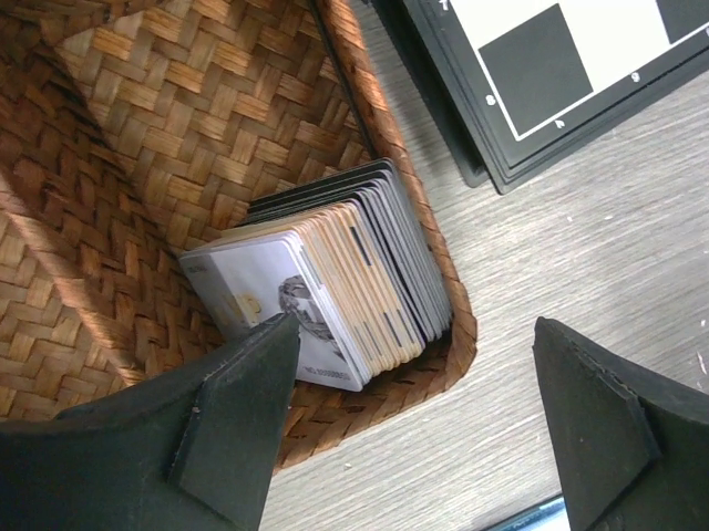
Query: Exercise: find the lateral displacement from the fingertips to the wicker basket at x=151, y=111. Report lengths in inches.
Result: 4.0 inches to the left.
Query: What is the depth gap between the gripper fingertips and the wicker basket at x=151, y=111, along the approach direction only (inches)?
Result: 3.2 inches.
